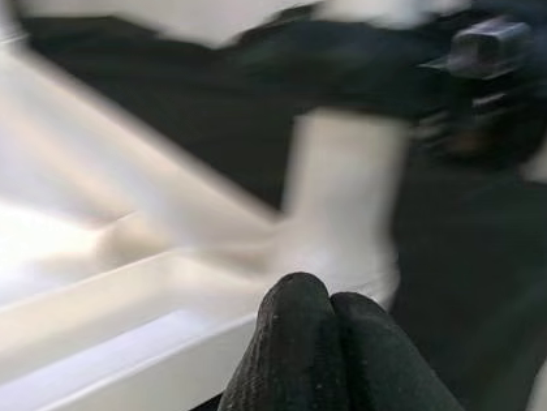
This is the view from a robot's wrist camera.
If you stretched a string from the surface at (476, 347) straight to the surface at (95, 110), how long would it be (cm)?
approx 27.1 cm
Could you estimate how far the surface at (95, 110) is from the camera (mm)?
352 mm, roughly.
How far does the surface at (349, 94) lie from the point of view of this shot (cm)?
Roughly 14.8 cm.
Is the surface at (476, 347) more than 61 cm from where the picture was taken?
no
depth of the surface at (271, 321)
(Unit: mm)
77 mm from the camera.
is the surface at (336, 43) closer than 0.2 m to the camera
yes
